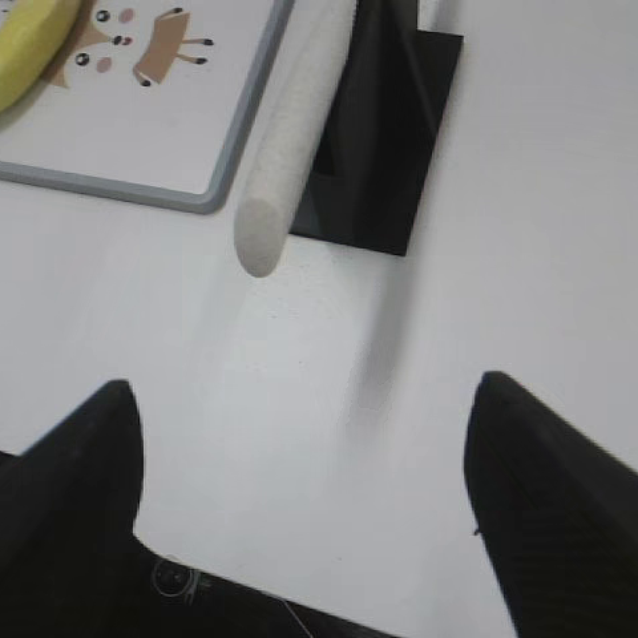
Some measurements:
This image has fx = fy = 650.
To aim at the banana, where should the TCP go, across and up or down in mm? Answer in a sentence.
Lining the jaws up with the banana requires a translation of 181 mm to the left and 34 mm up.
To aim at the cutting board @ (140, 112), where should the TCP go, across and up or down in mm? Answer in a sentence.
Lining the jaws up with the cutting board requires a translation of 100 mm to the left and 6 mm up.
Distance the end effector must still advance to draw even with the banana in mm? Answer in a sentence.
Along the gripper's pointing direction, the banana lies ahead of the fingertips by 347 mm.
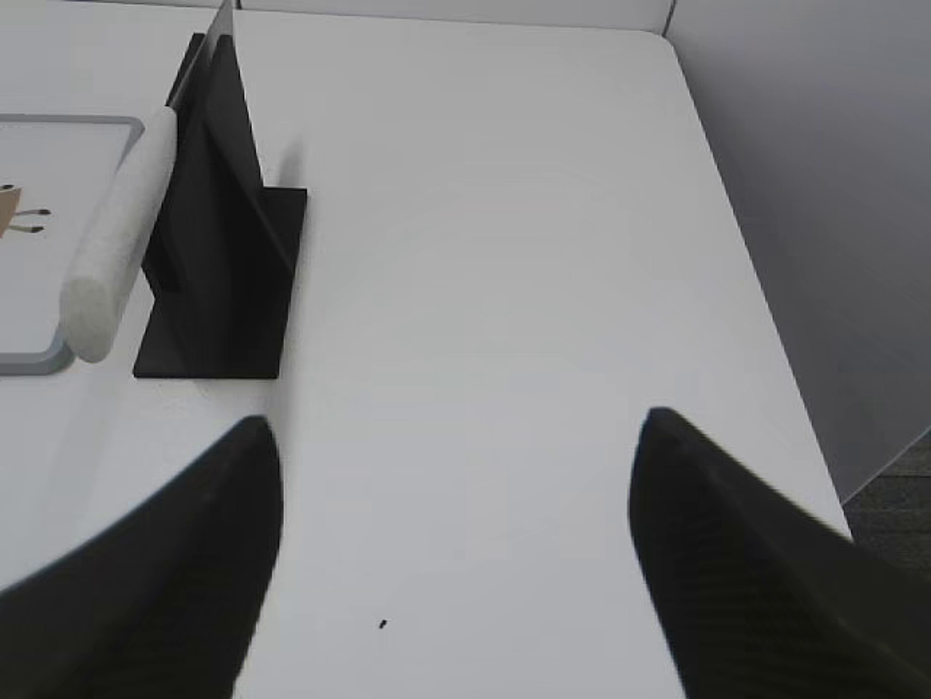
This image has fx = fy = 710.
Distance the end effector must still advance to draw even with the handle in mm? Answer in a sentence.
Along the gripper's pointing direction, the handle lies ahead of the fingertips by 147 mm.
